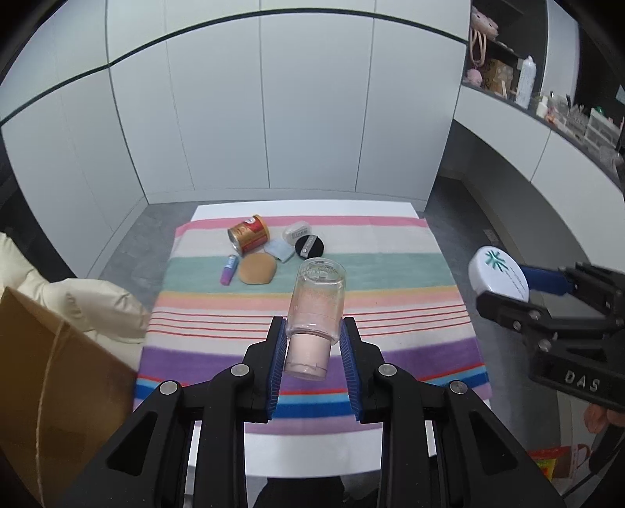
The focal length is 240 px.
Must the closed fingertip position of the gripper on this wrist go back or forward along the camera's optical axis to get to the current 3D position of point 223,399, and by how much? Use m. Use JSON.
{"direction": "back", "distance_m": 0.070}

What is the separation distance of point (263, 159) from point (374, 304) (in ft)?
3.340

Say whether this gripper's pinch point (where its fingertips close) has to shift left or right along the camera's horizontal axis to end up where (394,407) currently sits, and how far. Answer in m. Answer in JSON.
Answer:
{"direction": "right", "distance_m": 0.024}

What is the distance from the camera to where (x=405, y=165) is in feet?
3.567

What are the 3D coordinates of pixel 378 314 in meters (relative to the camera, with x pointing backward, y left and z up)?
(-0.358, -0.106, -0.079)

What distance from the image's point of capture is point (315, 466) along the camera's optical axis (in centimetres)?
21.4

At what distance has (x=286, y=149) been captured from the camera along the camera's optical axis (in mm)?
1076

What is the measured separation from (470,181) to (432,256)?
1594 mm

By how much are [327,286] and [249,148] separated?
1.164 m

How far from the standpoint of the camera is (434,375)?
289 millimetres

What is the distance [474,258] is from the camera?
0.474ft

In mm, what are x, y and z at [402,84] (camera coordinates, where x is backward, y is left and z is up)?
(-771, -400, 783)

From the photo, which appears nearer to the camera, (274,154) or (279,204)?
(279,204)

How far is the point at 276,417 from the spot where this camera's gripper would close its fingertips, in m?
0.208

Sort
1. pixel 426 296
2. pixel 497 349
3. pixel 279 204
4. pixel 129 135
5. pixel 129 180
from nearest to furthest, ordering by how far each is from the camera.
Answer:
pixel 426 296
pixel 279 204
pixel 497 349
pixel 129 135
pixel 129 180

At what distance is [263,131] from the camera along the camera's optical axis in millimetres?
1005

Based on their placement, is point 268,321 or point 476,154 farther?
point 476,154

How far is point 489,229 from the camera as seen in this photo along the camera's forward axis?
1.231m

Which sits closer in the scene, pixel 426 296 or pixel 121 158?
pixel 426 296

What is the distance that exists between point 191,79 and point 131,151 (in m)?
0.614

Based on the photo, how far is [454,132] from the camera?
1.349 meters

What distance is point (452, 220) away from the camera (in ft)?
4.147

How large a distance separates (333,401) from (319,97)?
1082mm

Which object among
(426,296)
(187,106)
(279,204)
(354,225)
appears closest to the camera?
(426,296)

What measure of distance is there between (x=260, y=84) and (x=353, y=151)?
55.1cm

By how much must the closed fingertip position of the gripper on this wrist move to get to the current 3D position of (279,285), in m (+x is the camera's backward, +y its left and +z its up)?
(-0.261, 0.051, -0.001)

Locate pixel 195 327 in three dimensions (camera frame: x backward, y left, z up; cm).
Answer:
(-33.4, 17.9, -9.9)
